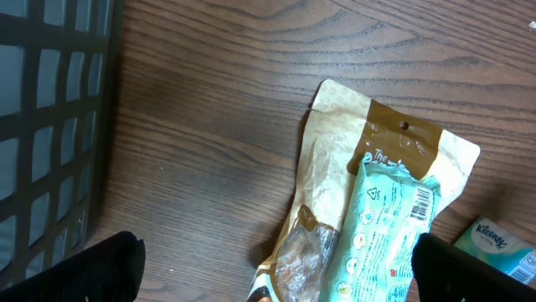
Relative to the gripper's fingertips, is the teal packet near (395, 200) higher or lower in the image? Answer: higher
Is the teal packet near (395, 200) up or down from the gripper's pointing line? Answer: down
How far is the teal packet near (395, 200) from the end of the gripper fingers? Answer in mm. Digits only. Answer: 146
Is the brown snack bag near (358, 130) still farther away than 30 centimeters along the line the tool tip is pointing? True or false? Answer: false
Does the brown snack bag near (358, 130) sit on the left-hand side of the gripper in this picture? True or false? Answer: false
